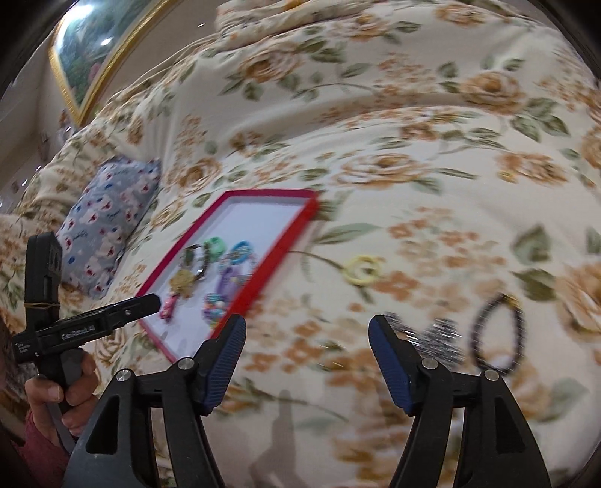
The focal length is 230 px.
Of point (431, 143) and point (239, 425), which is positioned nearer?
point (239, 425)

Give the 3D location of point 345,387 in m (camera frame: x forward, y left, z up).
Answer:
(0.149, -0.030, -0.096)

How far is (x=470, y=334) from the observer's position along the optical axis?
0.141 metres

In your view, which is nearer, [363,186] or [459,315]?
[459,315]

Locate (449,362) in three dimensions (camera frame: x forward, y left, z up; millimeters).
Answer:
(135, -108, -78)

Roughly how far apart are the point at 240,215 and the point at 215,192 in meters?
0.216

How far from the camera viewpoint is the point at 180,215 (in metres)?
0.567

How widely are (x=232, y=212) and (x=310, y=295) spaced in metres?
0.266

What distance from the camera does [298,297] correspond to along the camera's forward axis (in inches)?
9.31

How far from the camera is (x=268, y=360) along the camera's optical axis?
19.4cm

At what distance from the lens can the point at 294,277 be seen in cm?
26.0

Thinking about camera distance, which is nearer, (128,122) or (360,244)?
(360,244)

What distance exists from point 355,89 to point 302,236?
1.380 ft

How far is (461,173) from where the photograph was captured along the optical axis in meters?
0.267

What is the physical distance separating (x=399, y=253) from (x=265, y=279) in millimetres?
154

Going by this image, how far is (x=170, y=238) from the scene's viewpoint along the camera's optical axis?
0.487 metres

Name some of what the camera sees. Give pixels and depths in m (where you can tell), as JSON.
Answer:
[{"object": "floral bed", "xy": [413, 158], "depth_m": 0.328}, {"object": "yellow ring", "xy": [361, 268]}]

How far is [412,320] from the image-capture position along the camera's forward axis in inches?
6.85
